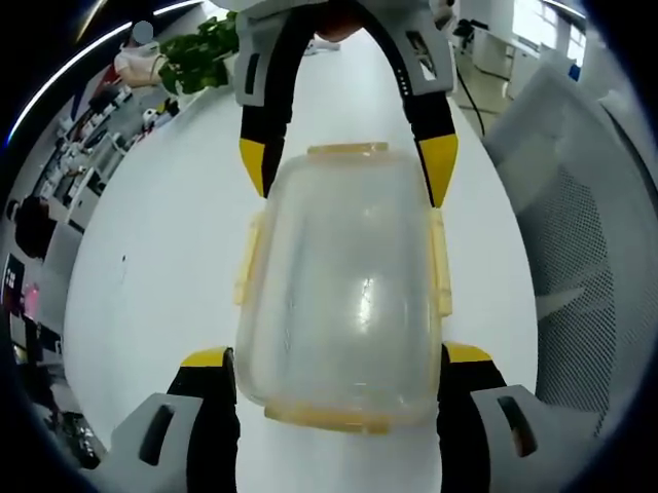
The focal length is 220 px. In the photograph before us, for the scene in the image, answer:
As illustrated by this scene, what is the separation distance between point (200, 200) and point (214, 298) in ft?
0.499

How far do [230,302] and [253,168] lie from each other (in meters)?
0.132

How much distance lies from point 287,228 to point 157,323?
21.0 centimetres

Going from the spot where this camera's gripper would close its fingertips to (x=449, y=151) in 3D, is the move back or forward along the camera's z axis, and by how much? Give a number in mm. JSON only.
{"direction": "back", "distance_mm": 30}

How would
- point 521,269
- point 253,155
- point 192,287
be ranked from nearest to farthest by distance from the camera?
1. point 253,155
2. point 521,269
3. point 192,287

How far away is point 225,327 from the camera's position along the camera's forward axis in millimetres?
183

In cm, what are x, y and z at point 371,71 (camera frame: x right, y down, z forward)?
(8.4, -40.3, 37.3)

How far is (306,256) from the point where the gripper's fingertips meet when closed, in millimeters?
104

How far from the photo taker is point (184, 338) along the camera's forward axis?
18.3 cm

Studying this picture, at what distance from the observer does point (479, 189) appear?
0.203m

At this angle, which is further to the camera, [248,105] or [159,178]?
[159,178]

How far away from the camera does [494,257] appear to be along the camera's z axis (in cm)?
17.0

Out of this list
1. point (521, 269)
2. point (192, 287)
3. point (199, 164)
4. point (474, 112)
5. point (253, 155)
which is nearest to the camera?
point (253, 155)

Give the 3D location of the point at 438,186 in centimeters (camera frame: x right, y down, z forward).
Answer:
(5.9, -3.5, 11.1)

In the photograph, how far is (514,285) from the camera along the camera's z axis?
0.154 metres

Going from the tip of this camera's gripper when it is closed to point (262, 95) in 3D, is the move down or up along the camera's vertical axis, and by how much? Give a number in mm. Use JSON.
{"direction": "up", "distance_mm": 138}

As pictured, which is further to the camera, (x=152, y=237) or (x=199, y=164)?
(x=199, y=164)

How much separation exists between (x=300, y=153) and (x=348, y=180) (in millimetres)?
88

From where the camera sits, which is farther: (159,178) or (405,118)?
(159,178)

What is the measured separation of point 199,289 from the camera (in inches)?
8.08

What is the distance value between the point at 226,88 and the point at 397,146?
0.623 meters

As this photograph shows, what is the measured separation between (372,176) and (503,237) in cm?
15.5

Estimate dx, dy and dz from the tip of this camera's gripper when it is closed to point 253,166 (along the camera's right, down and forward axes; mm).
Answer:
(-51, -103, 5)

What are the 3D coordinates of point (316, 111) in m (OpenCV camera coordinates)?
(-0.031, -0.226, 0.311)

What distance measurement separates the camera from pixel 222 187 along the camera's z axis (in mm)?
266

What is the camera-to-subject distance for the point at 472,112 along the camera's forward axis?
1417 mm

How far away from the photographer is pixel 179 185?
0.298 metres
